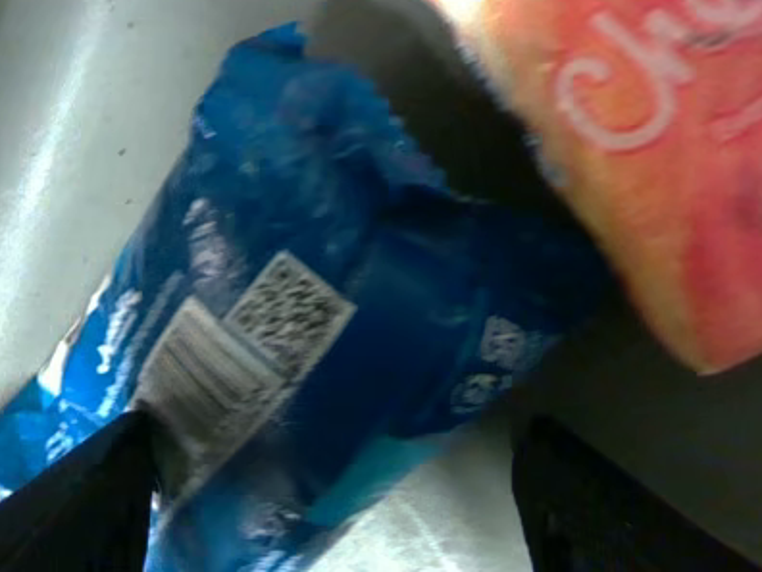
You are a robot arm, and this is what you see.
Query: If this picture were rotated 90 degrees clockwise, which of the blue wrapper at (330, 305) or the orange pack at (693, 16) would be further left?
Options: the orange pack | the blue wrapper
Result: the blue wrapper
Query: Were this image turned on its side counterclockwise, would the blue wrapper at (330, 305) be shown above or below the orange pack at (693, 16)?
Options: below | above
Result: below
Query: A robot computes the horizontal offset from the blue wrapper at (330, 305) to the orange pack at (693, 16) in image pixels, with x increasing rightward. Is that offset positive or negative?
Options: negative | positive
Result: positive
